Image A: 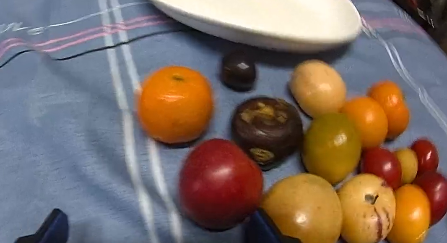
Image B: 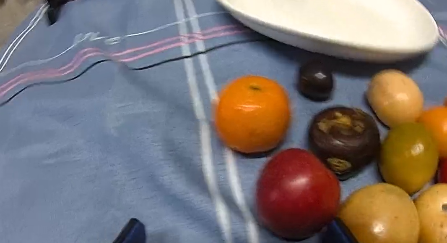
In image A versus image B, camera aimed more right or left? right
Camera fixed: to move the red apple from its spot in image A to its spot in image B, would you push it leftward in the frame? no
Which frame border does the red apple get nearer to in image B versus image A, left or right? right
